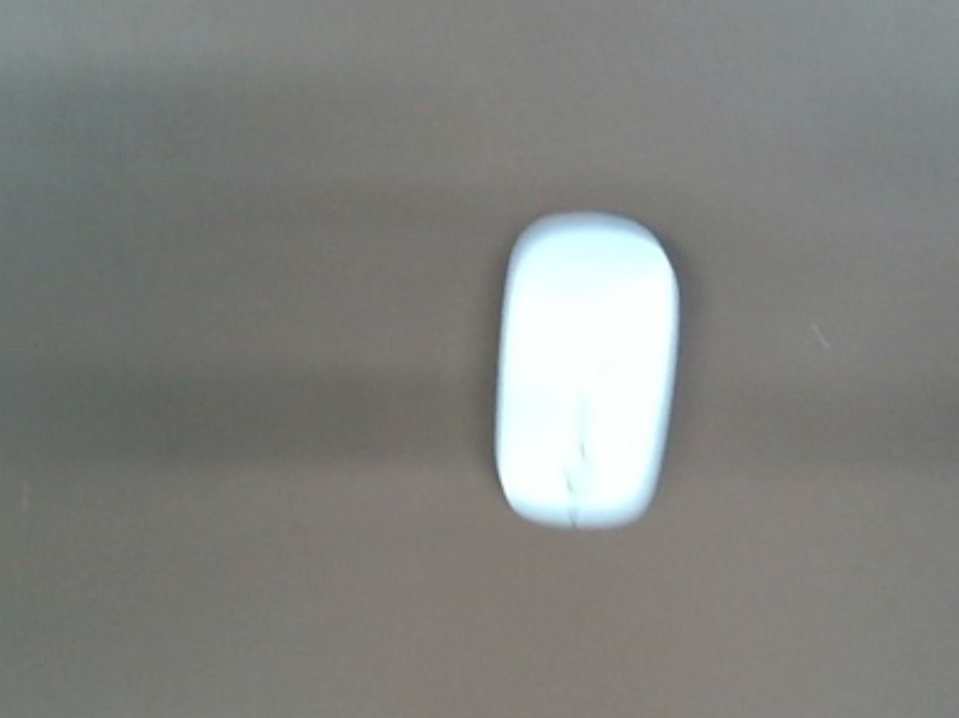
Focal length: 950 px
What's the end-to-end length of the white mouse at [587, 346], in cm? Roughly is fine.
About 12 cm.
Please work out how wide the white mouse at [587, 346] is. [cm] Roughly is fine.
About 6 cm.
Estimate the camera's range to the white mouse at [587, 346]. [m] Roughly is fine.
About 0.33 m.
